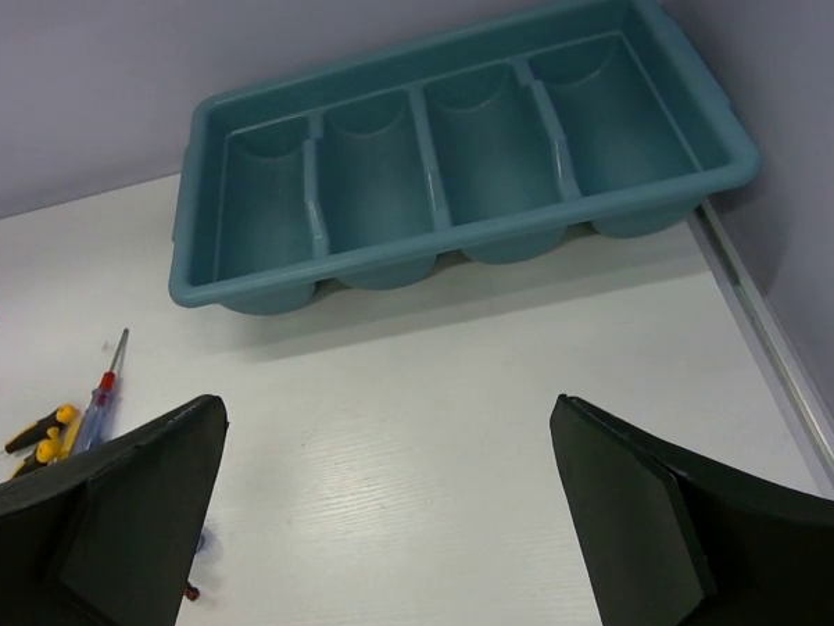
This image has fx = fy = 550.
Determine the axial distance between the fingertips and the metal strip at <758, 333>.

~22.2 cm

Do I correct left or right to get aligned with the metal strip at <758, 333>?

Right

